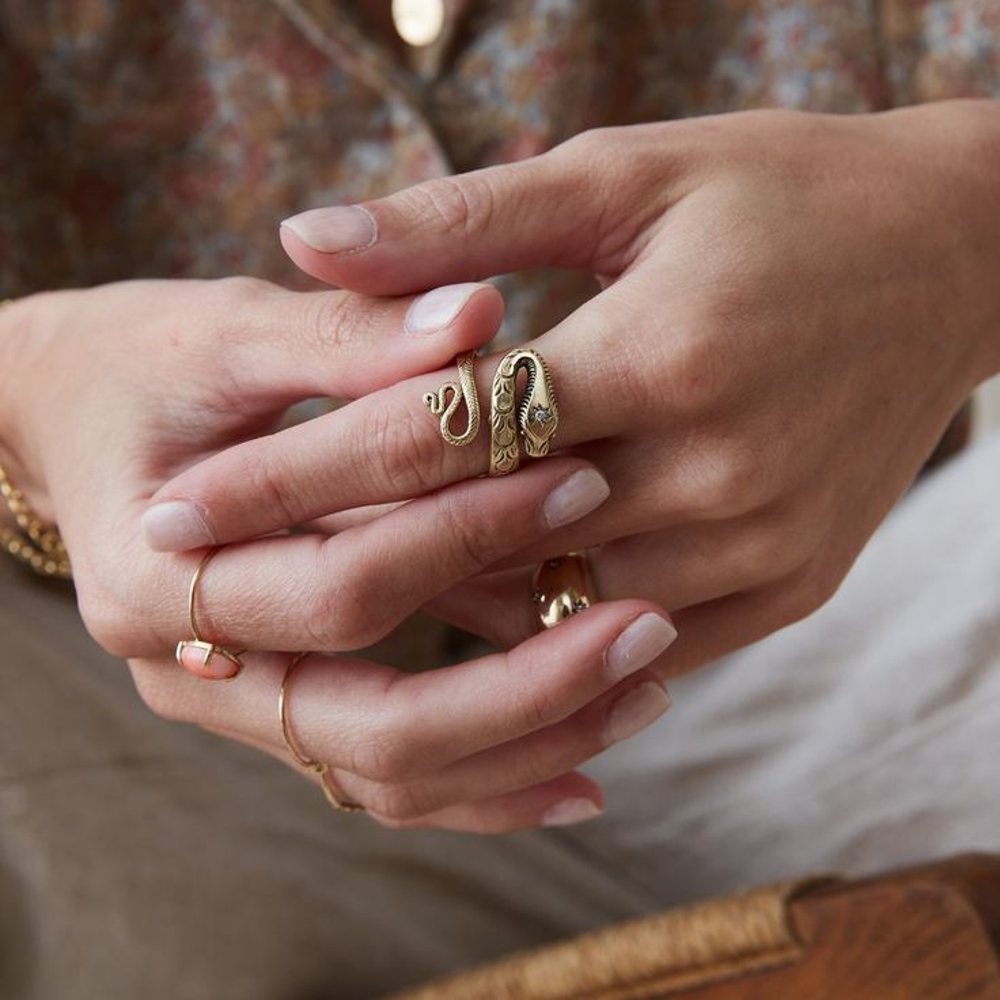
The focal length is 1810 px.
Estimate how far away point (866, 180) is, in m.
0.316
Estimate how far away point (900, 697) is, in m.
0.405
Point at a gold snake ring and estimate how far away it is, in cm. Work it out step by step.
Location: (502, 408)
Edge pixels: (424, 396), (557, 417)
Apparent size = √((557 - 424)² + (417 - 396)²) = 135 px
Actual size ≈ 2.1 cm
Depth = focal length · actual size / apparent size = 1810 · 2.1 / 135 = 28.2 cm
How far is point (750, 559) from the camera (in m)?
0.312
